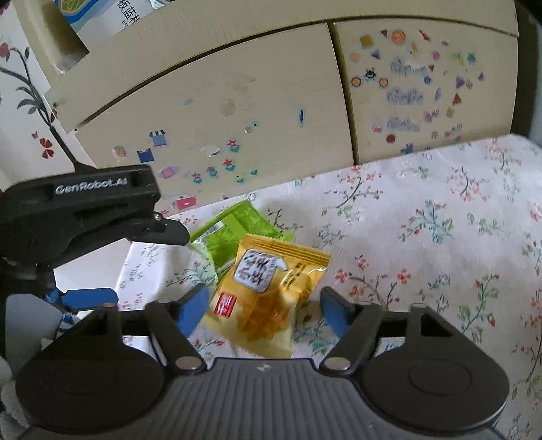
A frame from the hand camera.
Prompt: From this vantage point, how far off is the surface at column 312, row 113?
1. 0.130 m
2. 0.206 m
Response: 2

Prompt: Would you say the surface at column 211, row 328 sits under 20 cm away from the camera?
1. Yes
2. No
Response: 1

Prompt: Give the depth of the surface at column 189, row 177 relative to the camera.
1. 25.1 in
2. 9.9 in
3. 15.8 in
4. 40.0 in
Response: 2

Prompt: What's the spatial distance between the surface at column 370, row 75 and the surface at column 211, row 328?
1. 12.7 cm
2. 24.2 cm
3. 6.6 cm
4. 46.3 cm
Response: 2

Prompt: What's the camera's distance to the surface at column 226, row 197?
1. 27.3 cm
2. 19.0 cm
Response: 1

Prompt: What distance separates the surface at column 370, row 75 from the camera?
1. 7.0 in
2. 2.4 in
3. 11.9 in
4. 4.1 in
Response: 1

